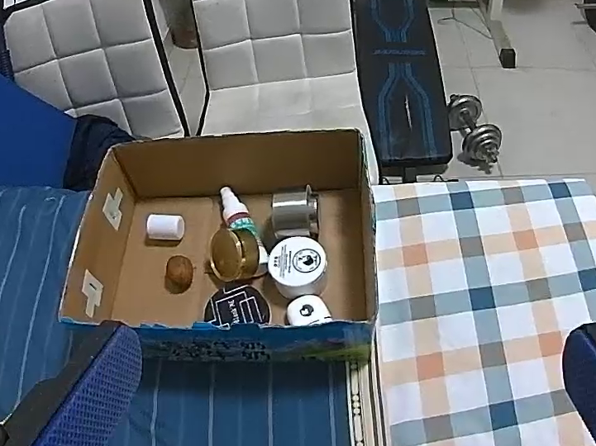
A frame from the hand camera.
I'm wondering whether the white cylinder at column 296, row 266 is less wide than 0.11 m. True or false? True
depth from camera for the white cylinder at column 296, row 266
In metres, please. 0.558 m
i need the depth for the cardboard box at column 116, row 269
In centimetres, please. 59.3 cm
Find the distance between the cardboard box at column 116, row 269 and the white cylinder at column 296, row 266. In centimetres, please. 24.0 cm
